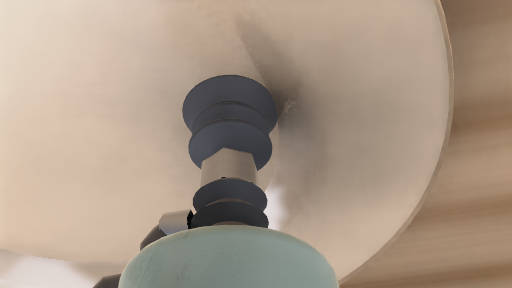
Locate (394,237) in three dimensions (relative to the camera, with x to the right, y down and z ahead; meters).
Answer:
(0.042, 0.028, 0.140)

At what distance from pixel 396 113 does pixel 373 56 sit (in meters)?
0.018

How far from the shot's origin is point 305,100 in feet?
0.349

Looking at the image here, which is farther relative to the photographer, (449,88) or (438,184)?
(438,184)

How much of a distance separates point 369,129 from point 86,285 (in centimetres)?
12.1

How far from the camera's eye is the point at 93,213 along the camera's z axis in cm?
14.8

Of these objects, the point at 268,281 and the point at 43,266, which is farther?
the point at 43,266

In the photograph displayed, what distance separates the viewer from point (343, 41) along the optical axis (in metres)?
0.091

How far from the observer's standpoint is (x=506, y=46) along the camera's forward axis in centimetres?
11.3

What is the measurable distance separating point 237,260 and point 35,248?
0.399 ft

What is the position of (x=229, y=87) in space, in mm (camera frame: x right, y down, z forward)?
(-6, -14, 110)

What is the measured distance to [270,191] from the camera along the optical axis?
0.462 ft

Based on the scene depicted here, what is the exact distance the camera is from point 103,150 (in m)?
0.127

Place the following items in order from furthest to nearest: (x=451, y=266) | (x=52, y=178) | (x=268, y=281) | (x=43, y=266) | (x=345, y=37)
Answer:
(x=451, y=266) → (x=43, y=266) → (x=52, y=178) → (x=345, y=37) → (x=268, y=281)

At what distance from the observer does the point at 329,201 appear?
0.429 feet

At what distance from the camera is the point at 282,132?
0.123 meters

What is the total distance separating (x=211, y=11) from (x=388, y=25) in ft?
0.118

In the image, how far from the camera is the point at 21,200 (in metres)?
0.142

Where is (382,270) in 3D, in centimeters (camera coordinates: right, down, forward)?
(5.3, 5.3, 19.3)

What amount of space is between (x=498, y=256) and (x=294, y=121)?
12.6 cm

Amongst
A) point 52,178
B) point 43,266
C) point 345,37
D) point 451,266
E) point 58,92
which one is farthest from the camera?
point 451,266

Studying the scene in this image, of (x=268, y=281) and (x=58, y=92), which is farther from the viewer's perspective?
(x=58, y=92)

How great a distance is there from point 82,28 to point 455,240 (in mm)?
152
